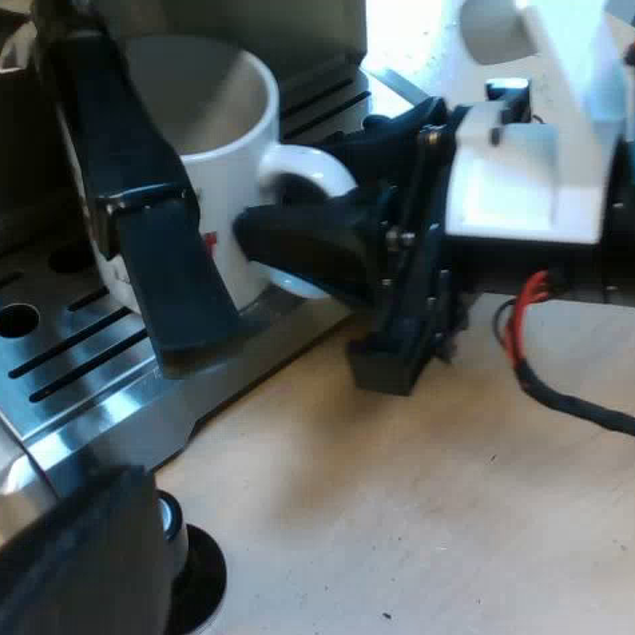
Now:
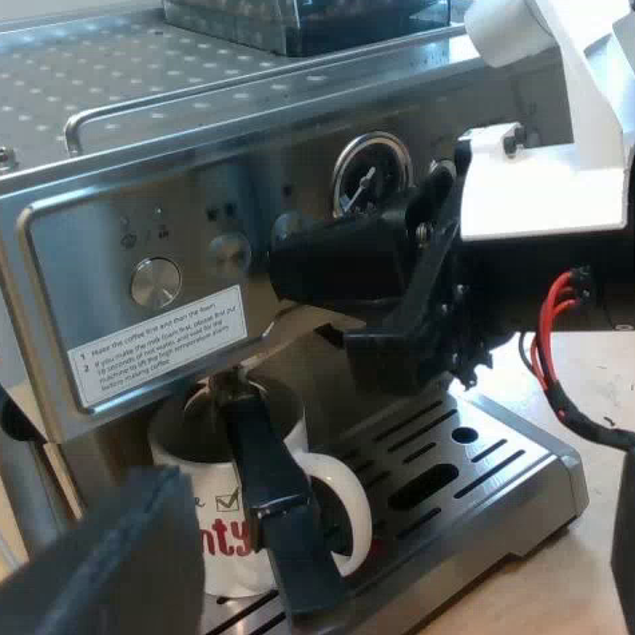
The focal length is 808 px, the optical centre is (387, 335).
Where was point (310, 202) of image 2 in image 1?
out of view
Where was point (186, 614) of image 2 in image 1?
on the gripper
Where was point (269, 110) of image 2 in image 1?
out of view
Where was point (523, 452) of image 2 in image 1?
hidden
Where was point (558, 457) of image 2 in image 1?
hidden
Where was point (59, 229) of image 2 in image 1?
out of view
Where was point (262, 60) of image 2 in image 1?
out of view
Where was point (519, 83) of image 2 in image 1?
out of view
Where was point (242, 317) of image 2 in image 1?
out of view
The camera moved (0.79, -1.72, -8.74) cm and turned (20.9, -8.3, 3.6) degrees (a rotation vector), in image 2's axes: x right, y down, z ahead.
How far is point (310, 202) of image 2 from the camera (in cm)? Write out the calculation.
Same point in image 1: out of view, so can't triangulate
Estimated depth ≈ 32.7 cm
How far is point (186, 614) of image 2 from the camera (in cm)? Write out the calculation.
Same point in image 1: it moves with the camera, so can't triangulate
Estimated depth ≈ 11.1 cm
